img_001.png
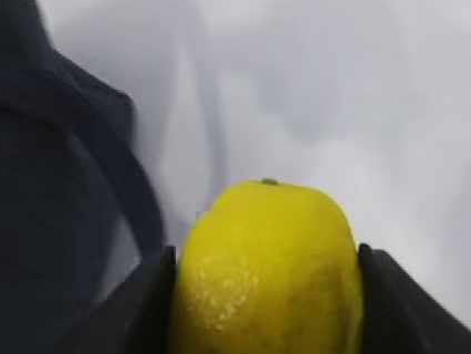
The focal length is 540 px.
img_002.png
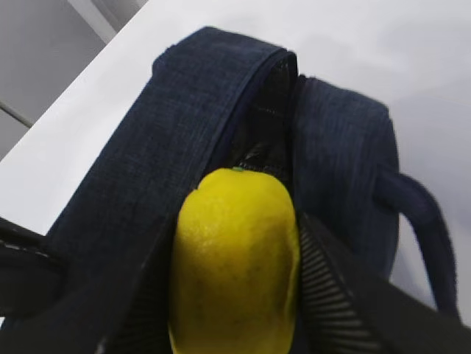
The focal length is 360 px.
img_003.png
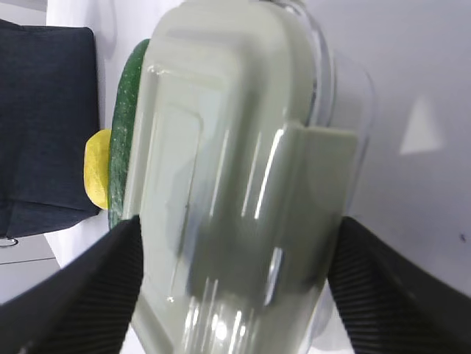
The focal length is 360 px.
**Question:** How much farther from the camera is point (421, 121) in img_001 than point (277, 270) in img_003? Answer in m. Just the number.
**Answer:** 0.227

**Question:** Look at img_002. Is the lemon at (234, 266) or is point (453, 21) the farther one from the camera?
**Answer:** point (453, 21)

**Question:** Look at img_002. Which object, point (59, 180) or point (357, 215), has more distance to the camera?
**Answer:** point (59, 180)

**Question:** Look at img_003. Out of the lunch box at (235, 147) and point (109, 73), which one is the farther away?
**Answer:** point (109, 73)

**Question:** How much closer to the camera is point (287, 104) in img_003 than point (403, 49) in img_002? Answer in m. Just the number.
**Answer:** 0.298

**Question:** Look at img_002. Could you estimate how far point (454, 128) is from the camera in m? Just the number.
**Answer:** 0.325

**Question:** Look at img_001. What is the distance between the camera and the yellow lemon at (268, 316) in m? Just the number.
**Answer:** 0.097

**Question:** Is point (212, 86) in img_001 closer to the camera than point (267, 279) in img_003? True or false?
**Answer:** false

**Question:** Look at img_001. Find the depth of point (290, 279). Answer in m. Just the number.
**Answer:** 0.100

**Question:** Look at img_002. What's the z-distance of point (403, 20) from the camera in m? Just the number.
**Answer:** 0.401

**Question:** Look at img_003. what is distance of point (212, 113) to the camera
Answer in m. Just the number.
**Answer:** 0.102

